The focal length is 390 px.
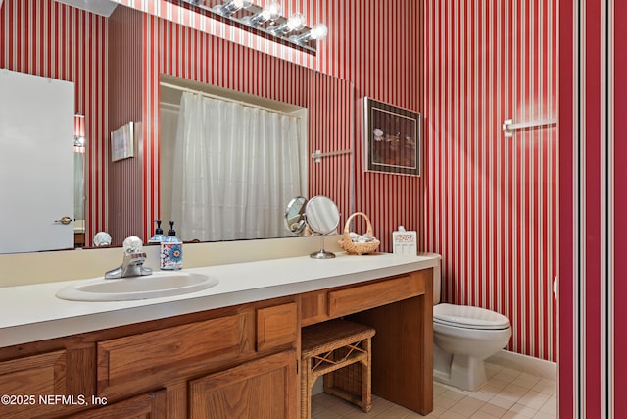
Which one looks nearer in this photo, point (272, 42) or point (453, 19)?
point (272, 42)

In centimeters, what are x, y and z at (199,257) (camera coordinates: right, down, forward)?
(-51, 21, 174)

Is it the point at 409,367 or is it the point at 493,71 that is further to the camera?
the point at 493,71

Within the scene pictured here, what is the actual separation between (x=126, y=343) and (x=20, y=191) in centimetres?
75

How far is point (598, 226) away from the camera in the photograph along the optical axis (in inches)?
32.0

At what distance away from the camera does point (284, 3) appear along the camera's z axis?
2.16 meters

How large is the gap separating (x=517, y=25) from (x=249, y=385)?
8.98 ft

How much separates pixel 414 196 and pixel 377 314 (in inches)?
43.1

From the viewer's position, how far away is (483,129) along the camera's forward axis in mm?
2771

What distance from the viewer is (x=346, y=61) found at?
98.4 inches

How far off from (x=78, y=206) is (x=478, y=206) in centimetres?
244

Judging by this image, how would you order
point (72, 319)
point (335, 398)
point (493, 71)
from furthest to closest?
point (493, 71) > point (335, 398) > point (72, 319)

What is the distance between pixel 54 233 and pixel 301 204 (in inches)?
46.0

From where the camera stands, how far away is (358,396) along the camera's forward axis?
7.19 feet

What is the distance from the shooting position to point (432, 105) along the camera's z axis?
3.04 meters

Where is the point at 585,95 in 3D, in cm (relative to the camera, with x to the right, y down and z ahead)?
(57, -24, 83)

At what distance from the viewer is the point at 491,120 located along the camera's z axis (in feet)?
8.96

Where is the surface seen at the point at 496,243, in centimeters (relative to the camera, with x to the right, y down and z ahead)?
(126, 24, 271)

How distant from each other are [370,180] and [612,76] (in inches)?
72.5

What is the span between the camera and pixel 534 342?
2.56 meters

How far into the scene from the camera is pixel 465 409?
213 centimetres

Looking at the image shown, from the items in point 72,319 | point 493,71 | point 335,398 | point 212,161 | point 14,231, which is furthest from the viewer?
point 493,71

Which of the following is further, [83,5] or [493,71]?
[493,71]
